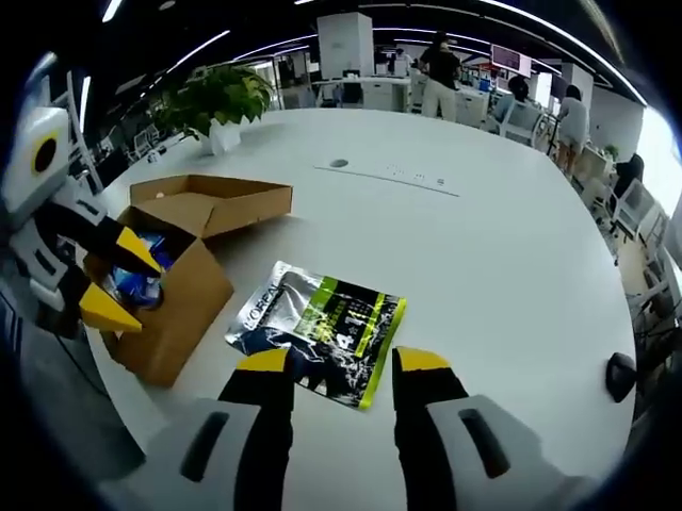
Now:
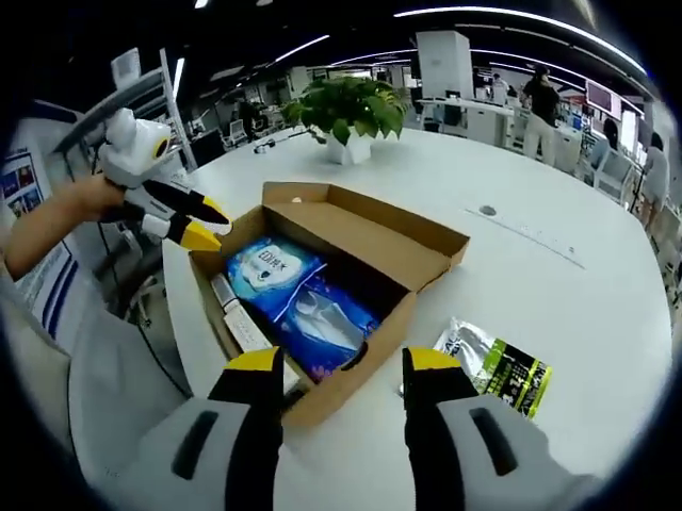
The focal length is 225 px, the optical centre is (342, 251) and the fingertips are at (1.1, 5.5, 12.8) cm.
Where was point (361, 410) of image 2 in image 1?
[199, 361]
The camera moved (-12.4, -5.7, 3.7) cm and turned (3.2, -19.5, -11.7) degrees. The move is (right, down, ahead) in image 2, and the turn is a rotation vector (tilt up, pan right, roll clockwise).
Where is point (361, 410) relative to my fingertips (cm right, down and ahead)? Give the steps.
In image 1: (199, 361)
Lens distortion: too large to triangulate
Depth by eye ≈ 18.7 cm
Right of the camera ≈ 2.0 cm
Down from the camera ≈ 16.2 cm
From the fingertips = (right, down, depth) - fingertips = (2.0, 16.2, 18.7) - (1.1, 5.5, 12.8) = (0.9, 10.7, 5.9) cm
Is that point where the fingertips would close? no
